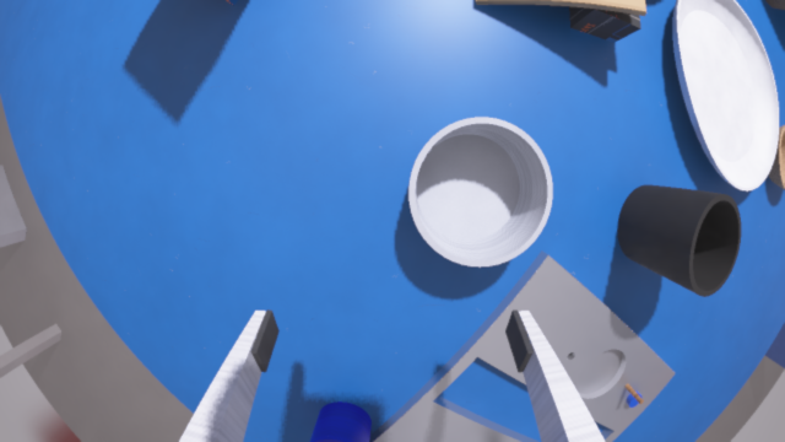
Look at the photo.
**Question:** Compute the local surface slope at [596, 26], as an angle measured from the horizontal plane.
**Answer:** 90 deg

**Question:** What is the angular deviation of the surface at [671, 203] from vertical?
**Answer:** 1 deg

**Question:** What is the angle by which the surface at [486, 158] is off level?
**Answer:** 0 deg

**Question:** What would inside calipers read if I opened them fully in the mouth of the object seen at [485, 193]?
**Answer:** 0.066 m

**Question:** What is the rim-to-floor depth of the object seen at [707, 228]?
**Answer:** 0.069 m

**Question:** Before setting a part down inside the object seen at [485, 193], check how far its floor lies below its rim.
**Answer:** 0.035 m

